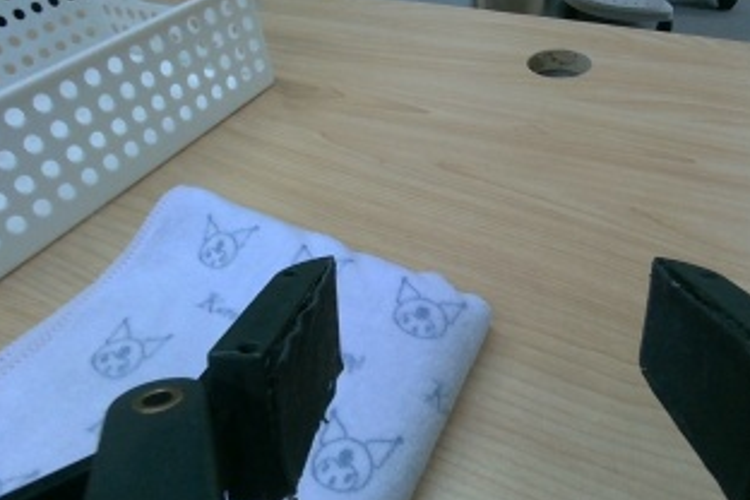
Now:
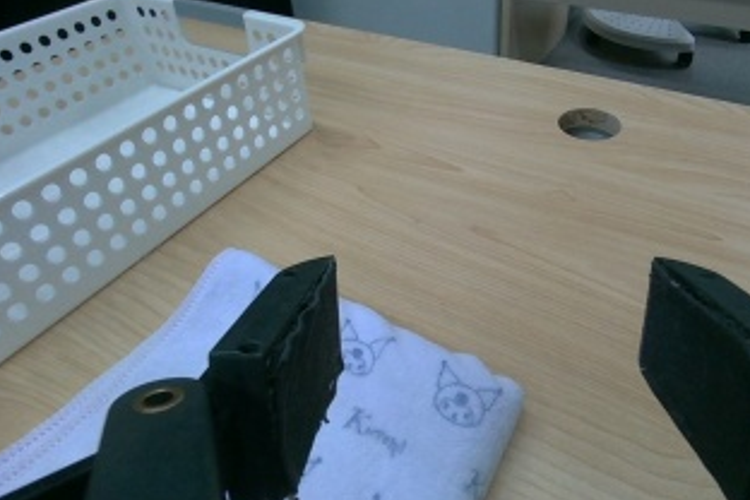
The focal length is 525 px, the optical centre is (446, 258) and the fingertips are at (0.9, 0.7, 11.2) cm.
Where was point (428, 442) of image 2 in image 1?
[387, 356]
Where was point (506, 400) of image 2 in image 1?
[470, 314]
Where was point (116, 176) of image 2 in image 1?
[59, 119]
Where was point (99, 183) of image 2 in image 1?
[40, 126]
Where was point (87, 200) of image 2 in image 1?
[27, 144]
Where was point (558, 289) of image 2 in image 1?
[528, 216]
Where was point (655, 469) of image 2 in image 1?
[629, 379]
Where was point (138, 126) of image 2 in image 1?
[78, 64]
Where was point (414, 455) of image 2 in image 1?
[372, 369]
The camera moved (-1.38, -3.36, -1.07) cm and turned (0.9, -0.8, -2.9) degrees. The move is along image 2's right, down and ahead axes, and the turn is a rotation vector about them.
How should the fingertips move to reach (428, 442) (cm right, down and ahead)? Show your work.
Same point in image 1: (387, 356)
Lens distortion: small
Corrected for the turn = (387, 356) rotated by (-0.9, 0.8, 2.9) degrees = (389, 361)
Parallax in y = 361 − 442 = -81 px
Pixels from centre = 361 − 258 = 103 px
Depth = (focal length × move down − pixels from centre × move ahead) ÷ parallax = (525 × (-3.36) − 103 × (-1.07)) ÷ (-81) = (-1764 − (-110.21)) ÷ (-81) = -1653.79 ÷ (-81) = 20.4 cm
Right of the camera = (x − centre x) × depth ÷ focal length = (428 − 446) × 20.4 ÷ 525 = -0.7 cm
Down from the camera = (y − centre y) × depth ÷ focal length = (442 − 258) × 20.4 ÷ 525 = 7.1 cm
Offset = (right, down, depth) − fingertips = (-0.7, 7.1, 20.4) − (0.9, 0.7, 11.2) = (-1.6, 6.4, 9.2) cm
Between the fingers? no
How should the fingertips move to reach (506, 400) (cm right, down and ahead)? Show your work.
Same point in image 1: (470, 314)
Lens distortion: small
Corrected for the turn = (470, 314) rotated by (-0.9, 0.8, 2.9) degrees = (474, 324)
Parallax in y = 324 − 400 = -76 px
Pixels from centre = 324 − 258 = 66 px
Depth = (focal length × move down − pixels from centre × move ahead) ÷ parallax = (525 × (-3.36) − 66 × (-1.07)) ÷ (-76) = (-1764 − (-70.62)) ÷ (-76) = -1693.38 ÷ (-76) = 22.3 cm
Right of the camera = (x − centre x) × depth ÷ focal length = (506 − 446) × 22.3 ÷ 525 = 2.5 cm
Down from the camera = (y − centre y) × depth ÷ focal length = (400 − 258) × 22.3 ÷ 525 = 6.0 cm
Offset = (right, down, depth) − fingertips = (2.5, 6.0, 22.3) − (0.9, 0.7, 11.2) = (1.6, 5.3, 11.1) cm
Between the fingers? no
